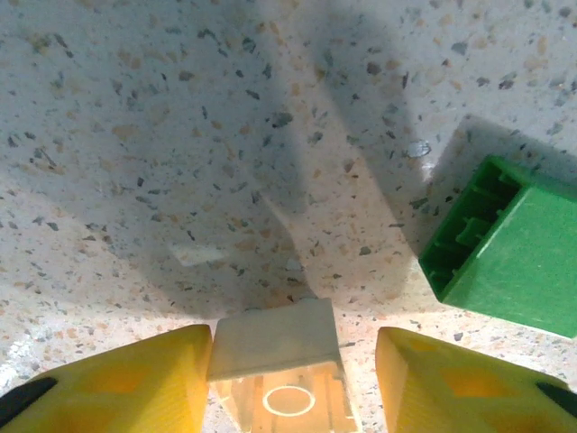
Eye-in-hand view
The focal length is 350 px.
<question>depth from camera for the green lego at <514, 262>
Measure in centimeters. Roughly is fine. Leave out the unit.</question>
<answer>7</answer>
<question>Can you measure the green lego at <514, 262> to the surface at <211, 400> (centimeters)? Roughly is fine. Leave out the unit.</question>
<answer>11</answer>
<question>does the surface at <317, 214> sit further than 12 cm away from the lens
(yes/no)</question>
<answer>No</answer>
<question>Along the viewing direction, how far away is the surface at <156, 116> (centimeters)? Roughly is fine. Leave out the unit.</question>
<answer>7</answer>
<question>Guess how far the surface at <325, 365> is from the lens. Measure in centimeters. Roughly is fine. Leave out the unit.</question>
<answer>8</answer>
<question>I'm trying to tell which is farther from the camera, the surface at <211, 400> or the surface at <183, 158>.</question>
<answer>surface at <211, 400></answer>
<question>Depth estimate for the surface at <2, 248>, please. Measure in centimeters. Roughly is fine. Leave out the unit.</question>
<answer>9</answer>
